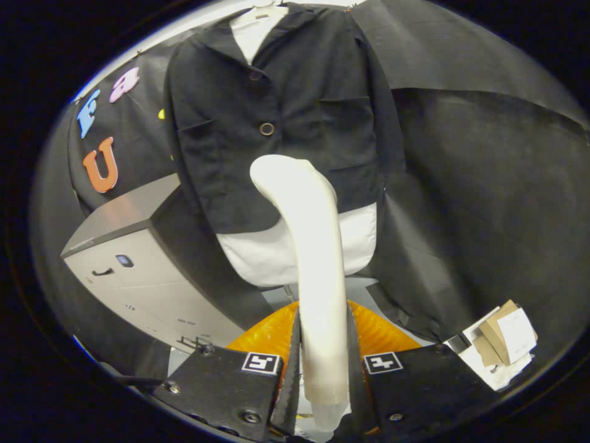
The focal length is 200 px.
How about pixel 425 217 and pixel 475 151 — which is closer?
pixel 475 151

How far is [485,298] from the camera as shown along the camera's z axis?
418 millimetres

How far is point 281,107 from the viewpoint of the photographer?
26.1 centimetres

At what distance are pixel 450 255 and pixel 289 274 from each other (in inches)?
24.95

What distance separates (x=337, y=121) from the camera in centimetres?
27.7

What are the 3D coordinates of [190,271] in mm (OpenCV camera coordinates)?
(-200, 104, 323)

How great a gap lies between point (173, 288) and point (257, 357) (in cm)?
35.6

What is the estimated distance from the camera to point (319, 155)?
1.001 feet

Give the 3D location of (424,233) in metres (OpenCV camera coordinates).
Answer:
(0.538, 0.056, 0.697)

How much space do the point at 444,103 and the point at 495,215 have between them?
40.4 cm

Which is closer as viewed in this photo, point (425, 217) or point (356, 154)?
point (356, 154)

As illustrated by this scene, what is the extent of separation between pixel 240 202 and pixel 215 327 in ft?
1.229

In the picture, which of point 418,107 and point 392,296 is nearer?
point 418,107

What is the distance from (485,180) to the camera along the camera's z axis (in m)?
0.334

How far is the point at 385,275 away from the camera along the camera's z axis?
1071 millimetres

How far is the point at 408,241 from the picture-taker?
817mm

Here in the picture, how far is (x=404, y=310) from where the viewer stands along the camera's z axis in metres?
0.977

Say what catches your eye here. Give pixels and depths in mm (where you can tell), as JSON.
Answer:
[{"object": "white garment steamer", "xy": [311, 246]}, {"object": "grey cabinet", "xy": [131, 264]}, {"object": "white shirt", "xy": [273, 252], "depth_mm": 381}, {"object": "black jacket", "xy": [285, 117], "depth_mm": 269}]
